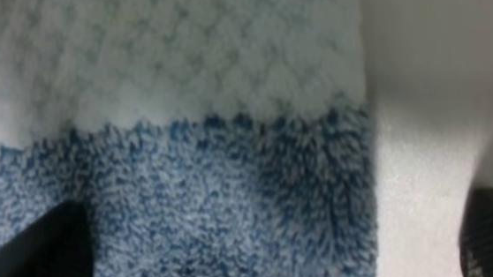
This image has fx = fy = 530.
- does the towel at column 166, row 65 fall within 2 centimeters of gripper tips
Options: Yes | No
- No
